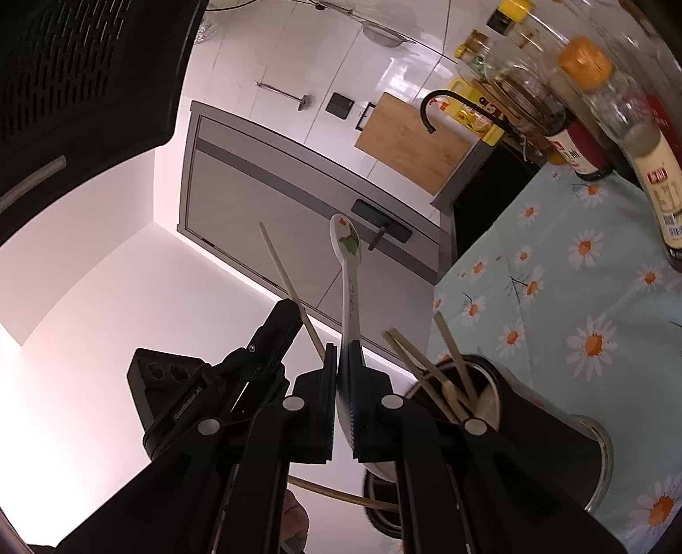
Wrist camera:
(1) Is the point at (127, 323) nearer than 250 cm to the camera or not? Answer in JSON.
Solution: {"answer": true}
(2) From where this photo was taken, how far away is the point at (183, 300), in centimetres? Answer in JSON.
Solution: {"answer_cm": 141.3}
(3) Is the gap between the camera and the point at (197, 213) smaller than 82 cm? Answer in JSON.
Solution: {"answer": false}
(4) I want to know how far the point at (127, 323) is from the point at (450, 81). In centimetres, please. Answer in JSON.
Solution: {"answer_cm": 190.5}
(5) the camera and the point at (127, 397) more than 50 cm apart? Answer in JSON.
Solution: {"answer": true}
